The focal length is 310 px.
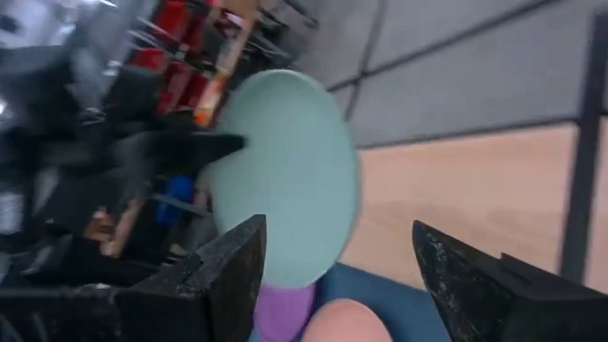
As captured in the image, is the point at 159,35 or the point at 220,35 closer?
the point at 220,35

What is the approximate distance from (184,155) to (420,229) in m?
0.280

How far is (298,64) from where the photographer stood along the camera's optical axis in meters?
3.404

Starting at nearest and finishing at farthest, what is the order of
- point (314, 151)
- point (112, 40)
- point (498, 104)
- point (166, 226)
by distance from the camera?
point (314, 151) < point (498, 104) < point (166, 226) < point (112, 40)

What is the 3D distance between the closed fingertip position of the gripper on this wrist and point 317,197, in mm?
159

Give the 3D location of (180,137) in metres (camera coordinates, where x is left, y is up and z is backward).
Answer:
(0.128, 0.036, -0.316)

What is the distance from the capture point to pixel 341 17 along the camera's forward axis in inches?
117.83

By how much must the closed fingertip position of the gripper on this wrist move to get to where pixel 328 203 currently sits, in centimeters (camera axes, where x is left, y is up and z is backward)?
(-0.9, -0.7, -14.6)

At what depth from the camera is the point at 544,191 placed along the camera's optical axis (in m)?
0.295

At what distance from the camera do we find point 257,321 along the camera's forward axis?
63.6 centimetres

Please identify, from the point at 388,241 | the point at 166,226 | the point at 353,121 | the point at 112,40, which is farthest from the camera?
the point at 112,40

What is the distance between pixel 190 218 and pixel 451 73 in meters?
2.896

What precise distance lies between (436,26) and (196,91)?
10.361 feet

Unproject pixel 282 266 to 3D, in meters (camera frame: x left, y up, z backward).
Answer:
(0.021, -0.088, -0.288)

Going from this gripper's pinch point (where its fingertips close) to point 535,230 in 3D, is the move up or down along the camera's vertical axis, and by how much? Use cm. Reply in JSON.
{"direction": "down", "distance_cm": 3.7}

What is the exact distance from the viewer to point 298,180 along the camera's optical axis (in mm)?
292

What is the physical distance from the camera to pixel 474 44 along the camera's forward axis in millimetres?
1596

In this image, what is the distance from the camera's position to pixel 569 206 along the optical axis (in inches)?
10.83

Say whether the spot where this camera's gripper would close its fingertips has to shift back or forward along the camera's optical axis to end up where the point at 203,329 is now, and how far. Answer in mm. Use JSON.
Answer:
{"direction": "back", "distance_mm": 51}

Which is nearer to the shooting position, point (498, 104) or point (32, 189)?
point (32, 189)

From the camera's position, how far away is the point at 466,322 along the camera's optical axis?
0.245 feet

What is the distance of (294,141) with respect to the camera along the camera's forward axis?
11.58 inches

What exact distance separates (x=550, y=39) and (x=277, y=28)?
11.793 ft

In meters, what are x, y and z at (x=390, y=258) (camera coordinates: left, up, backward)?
(-0.114, -0.115, -0.407)

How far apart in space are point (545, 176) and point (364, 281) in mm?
283

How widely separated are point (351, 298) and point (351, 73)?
7.272 ft

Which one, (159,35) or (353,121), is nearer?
(353,121)
